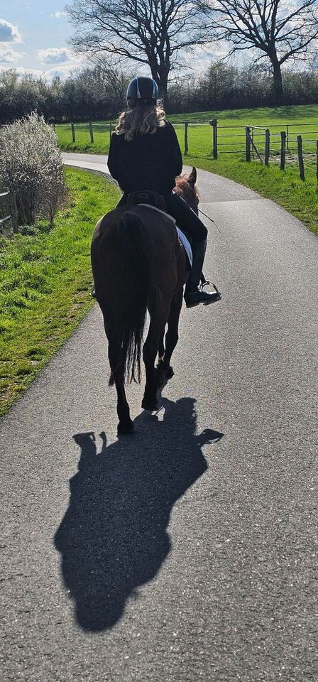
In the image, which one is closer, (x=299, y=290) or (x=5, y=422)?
(x=5, y=422)

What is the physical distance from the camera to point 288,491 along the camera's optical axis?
3.93 m

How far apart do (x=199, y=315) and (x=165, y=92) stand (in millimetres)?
59105

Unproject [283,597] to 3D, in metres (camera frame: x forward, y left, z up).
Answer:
(3.00, -0.60, -1.25)

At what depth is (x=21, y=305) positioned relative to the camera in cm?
884

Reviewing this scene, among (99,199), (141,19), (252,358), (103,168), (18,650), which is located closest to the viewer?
(18,650)

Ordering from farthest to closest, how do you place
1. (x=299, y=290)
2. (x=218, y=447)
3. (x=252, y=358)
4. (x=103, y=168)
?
(x=103, y=168)
(x=299, y=290)
(x=252, y=358)
(x=218, y=447)

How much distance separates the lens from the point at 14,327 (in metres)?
7.80

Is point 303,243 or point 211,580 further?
point 303,243

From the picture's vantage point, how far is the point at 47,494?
4.03m

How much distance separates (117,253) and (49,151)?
43.3 feet

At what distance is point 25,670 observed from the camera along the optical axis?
2648mm

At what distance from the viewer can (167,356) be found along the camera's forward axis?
19.4 feet

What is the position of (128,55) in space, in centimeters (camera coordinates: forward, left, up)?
(6381, 312, 2951)

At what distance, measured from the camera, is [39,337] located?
7.34m

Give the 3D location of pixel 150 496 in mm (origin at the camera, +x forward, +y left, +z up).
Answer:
(3932, 52, -992)

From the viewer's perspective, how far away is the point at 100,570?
3.26m

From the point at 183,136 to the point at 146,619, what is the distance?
147 ft

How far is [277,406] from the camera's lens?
516 cm

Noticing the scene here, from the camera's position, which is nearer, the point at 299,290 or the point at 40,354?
the point at 40,354

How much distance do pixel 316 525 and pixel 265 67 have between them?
222ft

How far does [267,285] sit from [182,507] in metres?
5.90

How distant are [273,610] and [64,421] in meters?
2.61
